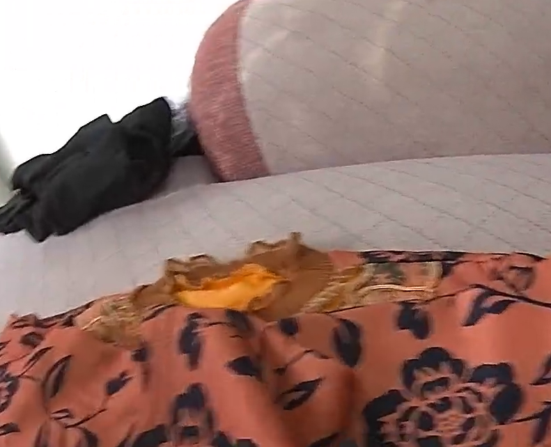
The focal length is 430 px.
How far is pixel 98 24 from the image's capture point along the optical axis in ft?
2.538

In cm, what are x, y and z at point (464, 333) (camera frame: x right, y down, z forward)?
(9.0, 4.9, 18.5)

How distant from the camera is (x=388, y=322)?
0.208m

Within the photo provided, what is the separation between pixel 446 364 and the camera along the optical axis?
0.576 ft

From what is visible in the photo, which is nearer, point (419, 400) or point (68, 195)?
point (419, 400)

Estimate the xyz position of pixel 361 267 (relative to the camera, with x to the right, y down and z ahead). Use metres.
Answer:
(0.054, 0.027, 0.266)

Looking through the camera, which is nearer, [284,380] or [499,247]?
[284,380]

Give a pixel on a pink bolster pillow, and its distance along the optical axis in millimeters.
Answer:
(458, 84), 397 millimeters

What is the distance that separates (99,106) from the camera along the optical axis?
894mm

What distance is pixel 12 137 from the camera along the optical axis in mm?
1001

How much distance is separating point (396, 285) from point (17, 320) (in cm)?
30.9

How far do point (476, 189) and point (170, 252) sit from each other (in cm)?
27.5

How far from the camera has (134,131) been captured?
1.727ft

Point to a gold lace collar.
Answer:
(386, 285)

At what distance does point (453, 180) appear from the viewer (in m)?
0.353

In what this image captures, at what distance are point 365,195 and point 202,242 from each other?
15.0 centimetres

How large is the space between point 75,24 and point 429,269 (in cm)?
88.2

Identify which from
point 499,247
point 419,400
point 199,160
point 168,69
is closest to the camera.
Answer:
point 419,400

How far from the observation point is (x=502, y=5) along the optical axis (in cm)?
36.5

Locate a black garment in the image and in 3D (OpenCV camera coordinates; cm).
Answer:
(89, 175), at (-22.5, -6.9, 49.2)
